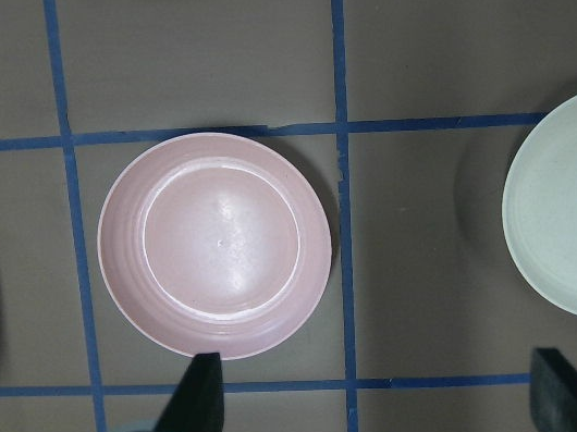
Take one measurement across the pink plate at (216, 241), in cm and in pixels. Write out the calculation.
Physical size ≈ 20.3 cm
Edge pixels: (98, 235), (330, 255)
Size in pixels = √((330 − 98)² + (255 − 235)²) = 233 px
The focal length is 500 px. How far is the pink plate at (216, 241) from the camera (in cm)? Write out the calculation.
Distance = focal length × physical size / size in pixels = 500 × 20.3 / 233 = 43.6 cm
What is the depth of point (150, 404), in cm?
48.8
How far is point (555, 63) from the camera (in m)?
0.428
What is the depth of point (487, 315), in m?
0.464
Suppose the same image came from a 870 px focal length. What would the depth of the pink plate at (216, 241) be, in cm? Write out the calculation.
Distance = focal length × physical size / size in pixels = 870 × 20.3 / 233 = 75.8 cm
